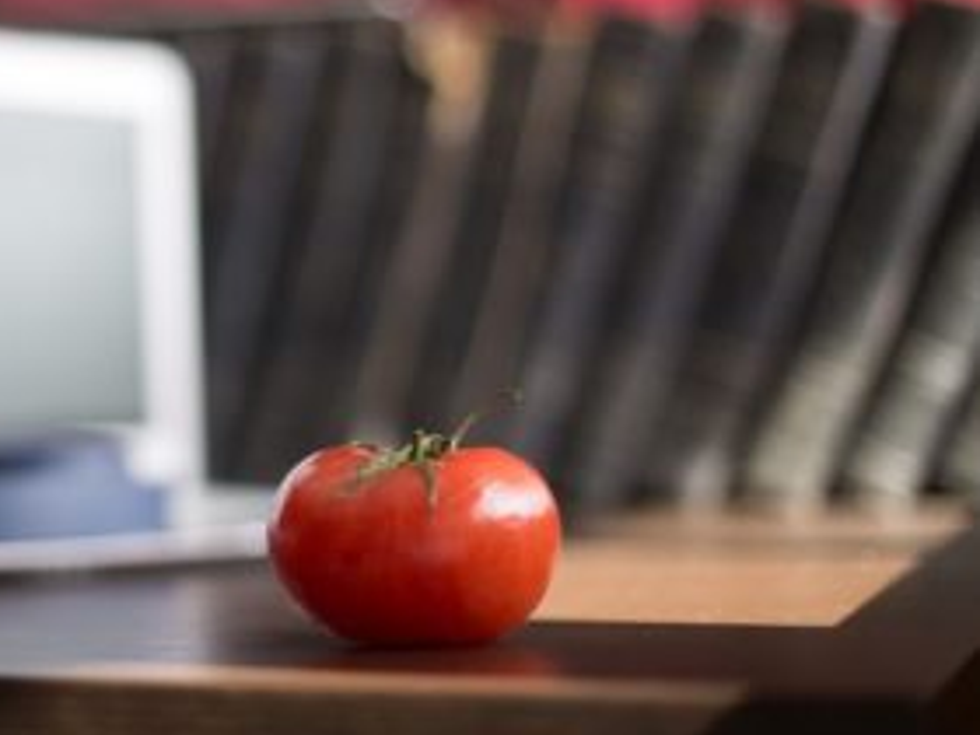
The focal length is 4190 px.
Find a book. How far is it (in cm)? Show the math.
Pixel: (771, 246)
Edges: (680, 502), (855, 8)
Size in the image = sqrt((855 - 680)**2 + (502 - 8)**2) = 524 px
Actual size ~ 24.2 cm
Depth = focal length * actual size / size in the image = 4190 * 24.2 / 524 = 193.5 cm
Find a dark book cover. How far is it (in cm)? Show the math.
Pixel: (670, 253)
Edges: (586, 509), (750, 8)
Size in the image = sqrt((750 - 586)**2 + (509 - 8)**2) = 527 px
Actual size ~ 24.8 cm
Depth = focal length * actual size / size in the image = 4190 * 24.8 / 527 = 197.2 cm
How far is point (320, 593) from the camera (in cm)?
138.3
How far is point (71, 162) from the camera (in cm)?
202.2
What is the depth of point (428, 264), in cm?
209.2
